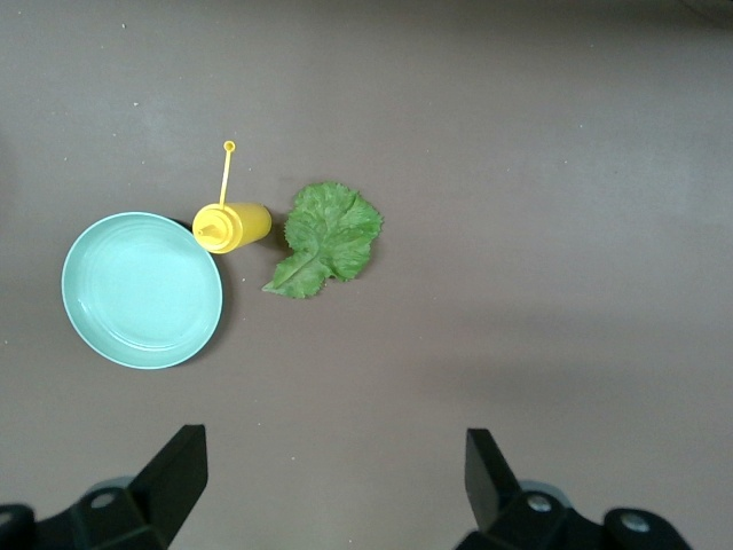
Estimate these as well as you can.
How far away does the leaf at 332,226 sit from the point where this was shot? Looks like 54.4cm.
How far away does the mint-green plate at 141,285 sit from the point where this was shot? Looks like 56.0cm.
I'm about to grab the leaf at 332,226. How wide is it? I'd say 10.5cm.
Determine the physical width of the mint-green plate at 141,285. Approximately 19.8cm.
